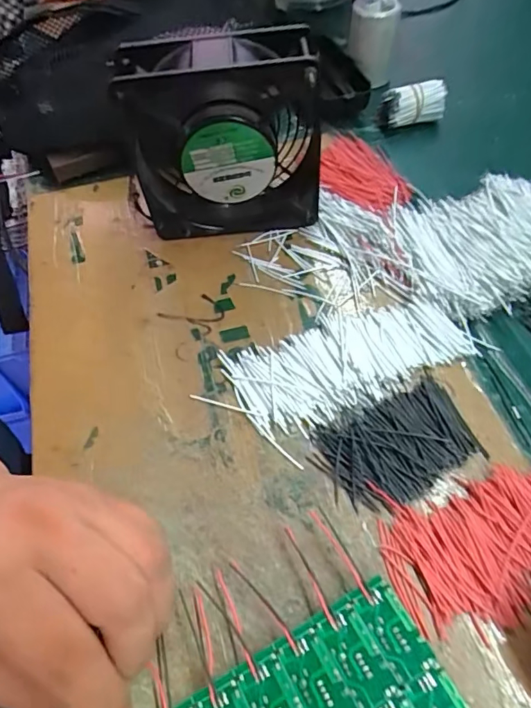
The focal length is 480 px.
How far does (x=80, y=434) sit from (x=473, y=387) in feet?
0.761

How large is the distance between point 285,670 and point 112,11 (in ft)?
1.665

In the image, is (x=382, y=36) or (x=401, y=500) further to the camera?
(x=382, y=36)

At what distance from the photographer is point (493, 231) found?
0.328 meters

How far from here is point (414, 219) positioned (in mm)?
341

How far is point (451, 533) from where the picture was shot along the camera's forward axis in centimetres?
23.6

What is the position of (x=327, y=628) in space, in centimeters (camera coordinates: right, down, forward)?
(2.7, 12.1, 21.2)

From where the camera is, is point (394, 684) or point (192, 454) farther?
point (192, 454)

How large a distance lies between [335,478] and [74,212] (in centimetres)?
28.8

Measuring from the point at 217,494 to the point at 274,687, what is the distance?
9.2 centimetres

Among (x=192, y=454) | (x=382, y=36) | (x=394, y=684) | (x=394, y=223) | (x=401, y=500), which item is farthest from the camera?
(x=382, y=36)

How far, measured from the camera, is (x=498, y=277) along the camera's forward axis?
31.0 centimetres

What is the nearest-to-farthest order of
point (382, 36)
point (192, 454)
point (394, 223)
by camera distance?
point (192, 454), point (394, 223), point (382, 36)

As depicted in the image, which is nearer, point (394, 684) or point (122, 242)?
point (394, 684)

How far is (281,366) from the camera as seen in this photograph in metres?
0.295

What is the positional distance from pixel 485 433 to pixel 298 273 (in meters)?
0.157

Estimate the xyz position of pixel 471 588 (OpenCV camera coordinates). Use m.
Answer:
(0.096, 0.109, 0.223)

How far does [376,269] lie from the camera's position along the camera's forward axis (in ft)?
1.075

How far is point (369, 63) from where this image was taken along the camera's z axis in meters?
0.429

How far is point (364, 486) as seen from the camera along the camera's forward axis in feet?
0.832

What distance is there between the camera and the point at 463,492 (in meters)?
0.251

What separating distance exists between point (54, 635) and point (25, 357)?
599 millimetres

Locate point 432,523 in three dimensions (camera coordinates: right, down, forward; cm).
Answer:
(8.4, 8.5, 24.2)
